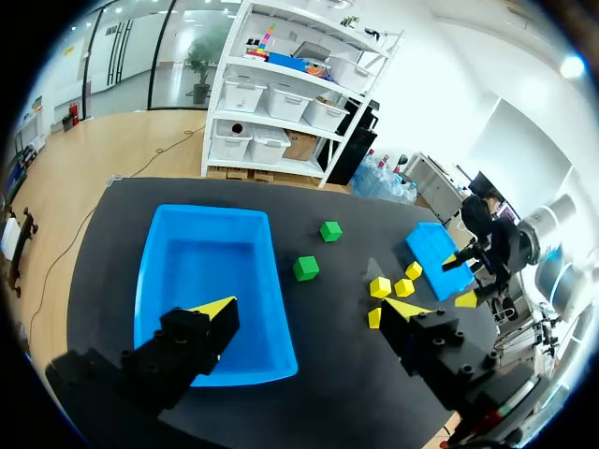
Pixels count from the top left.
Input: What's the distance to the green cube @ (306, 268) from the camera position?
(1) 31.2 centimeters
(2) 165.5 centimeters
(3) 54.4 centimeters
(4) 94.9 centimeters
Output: (1)
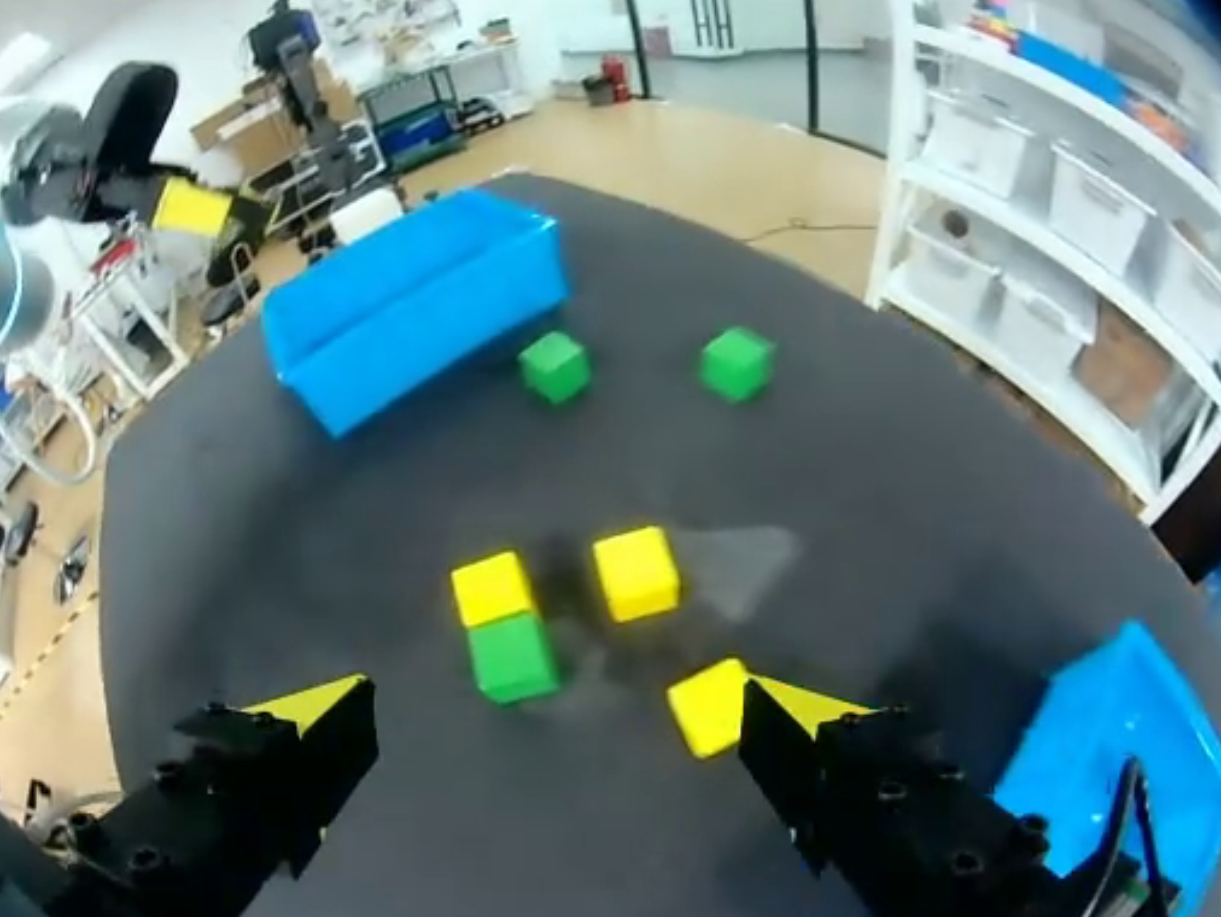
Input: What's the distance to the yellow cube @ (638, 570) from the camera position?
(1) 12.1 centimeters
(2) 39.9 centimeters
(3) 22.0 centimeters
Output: (3)
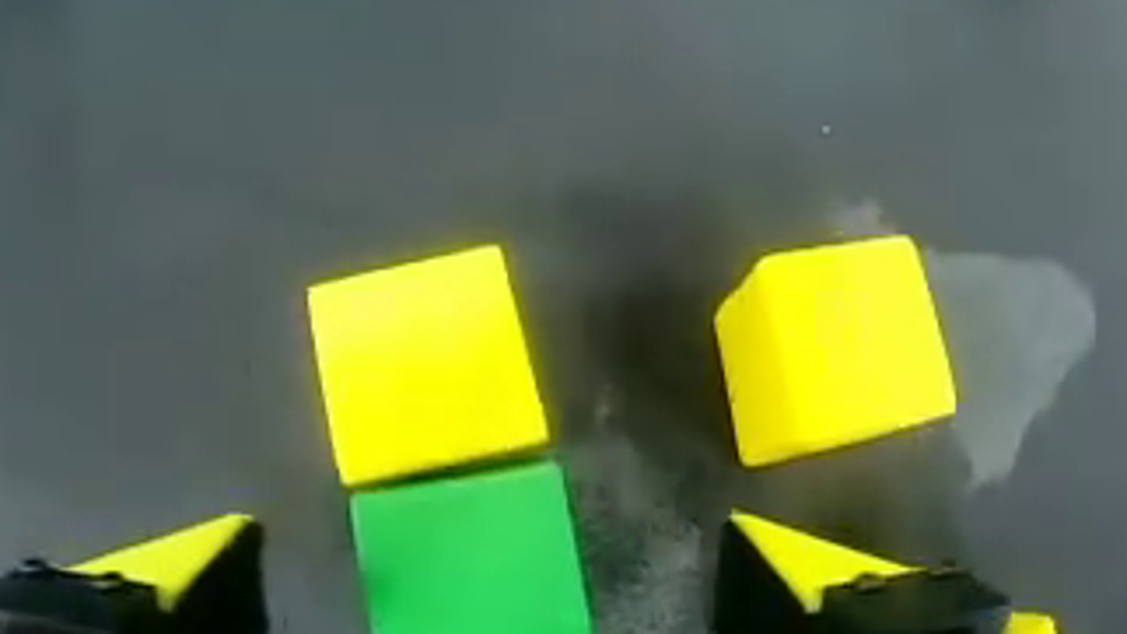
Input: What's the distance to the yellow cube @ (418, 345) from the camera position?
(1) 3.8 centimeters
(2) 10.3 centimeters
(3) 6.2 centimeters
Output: (2)
